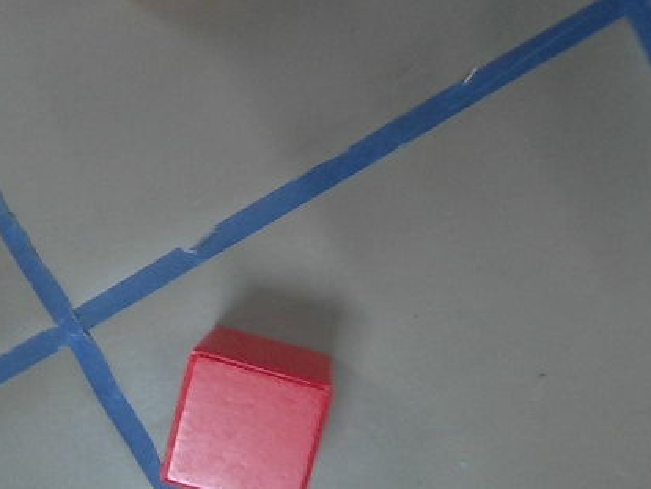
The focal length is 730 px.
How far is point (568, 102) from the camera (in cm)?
26.9
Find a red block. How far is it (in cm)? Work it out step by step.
Position in the image: (257, 395)
Opposite edges: (179, 401), (319, 438)
Size in pixels = sqrt((319 - 179)**2 + (438 - 401)**2) = 145 px
Actual size ~ 4.8 cm
Distance from the camera = focal length * actual size / size in pixels = 730 * 4.8 / 145 = 24.2 cm
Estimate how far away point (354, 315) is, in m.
0.28
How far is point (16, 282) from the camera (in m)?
0.29
